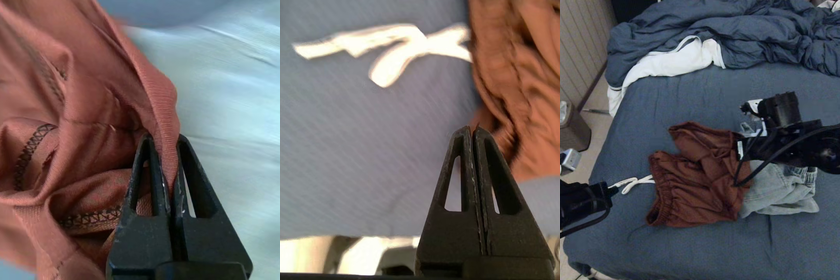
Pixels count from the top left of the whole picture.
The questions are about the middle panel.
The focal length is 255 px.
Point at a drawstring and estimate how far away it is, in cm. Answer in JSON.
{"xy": [391, 65], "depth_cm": 23.8}
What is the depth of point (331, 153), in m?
0.252
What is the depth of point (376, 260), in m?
0.657
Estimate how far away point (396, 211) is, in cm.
30.9
